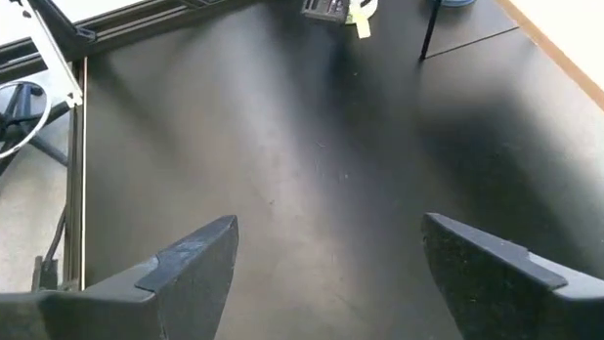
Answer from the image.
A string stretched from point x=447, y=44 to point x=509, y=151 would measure 19 cm.
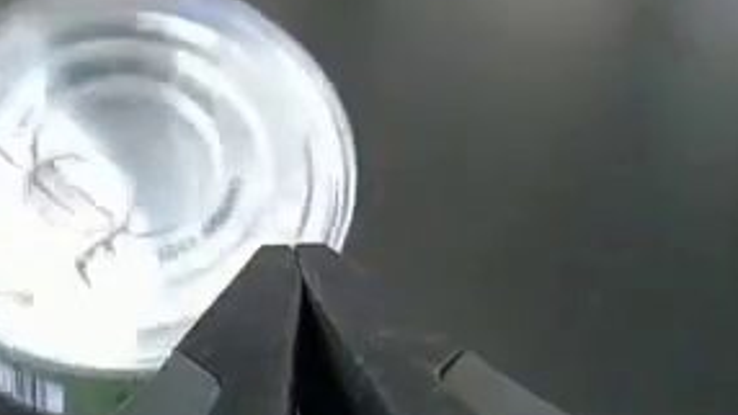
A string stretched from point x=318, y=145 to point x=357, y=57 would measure 7 cm.
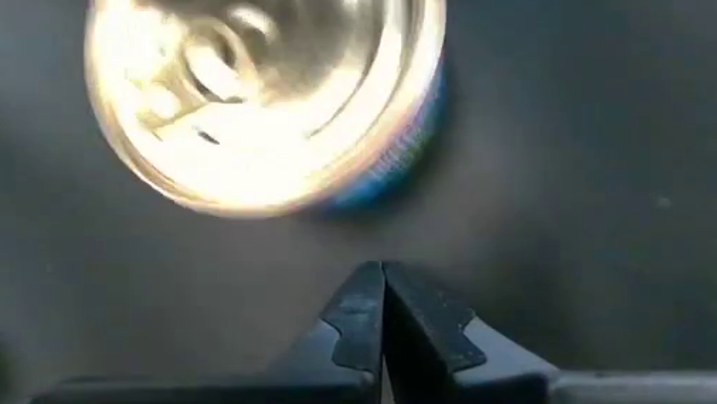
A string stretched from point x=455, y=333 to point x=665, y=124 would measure 9 cm.
